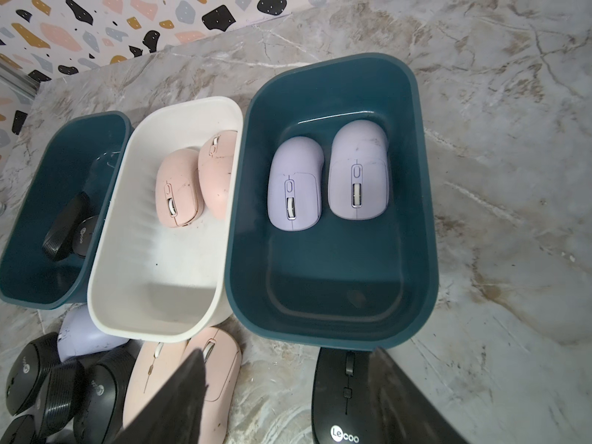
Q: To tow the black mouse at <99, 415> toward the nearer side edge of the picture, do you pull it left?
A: yes
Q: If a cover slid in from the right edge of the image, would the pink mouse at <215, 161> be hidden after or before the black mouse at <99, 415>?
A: before
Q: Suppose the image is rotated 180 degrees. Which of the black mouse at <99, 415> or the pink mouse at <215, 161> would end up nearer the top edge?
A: the black mouse
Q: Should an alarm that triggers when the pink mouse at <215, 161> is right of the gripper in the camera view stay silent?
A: yes
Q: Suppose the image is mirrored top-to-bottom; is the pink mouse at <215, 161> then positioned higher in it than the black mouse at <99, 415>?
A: no
